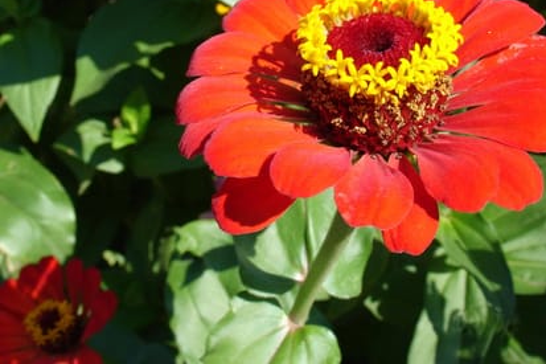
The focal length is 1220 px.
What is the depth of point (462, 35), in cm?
22.7
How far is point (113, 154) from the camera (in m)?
0.314
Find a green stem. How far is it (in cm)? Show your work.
Position in the image: (320, 269)
Endpoints: (294, 322), (344, 221)
Span in pixels = sqrt((344 - 294)^2 + (322 - 221)^2) = 113 px
True span: about 2.1 cm
Depth = focal length * true span / span in pixels = 1220 * 2.1 / 113 = 22.7 cm
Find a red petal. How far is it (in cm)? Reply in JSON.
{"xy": [520, 122], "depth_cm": 20.7}
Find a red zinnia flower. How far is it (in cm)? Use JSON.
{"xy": [376, 98], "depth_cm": 21.4}
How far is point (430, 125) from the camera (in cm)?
22.0
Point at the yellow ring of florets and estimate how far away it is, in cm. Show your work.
Position in the image: (378, 73)
Endpoints: (299, 40), (458, 46)
Span in pixels = sqrt((458 - 299)^2 + (46 - 40)^2) = 159 px
True span: about 2.8 cm
Depth = focal length * true span / span in pixels = 1220 * 2.8 / 159 = 21.5 cm
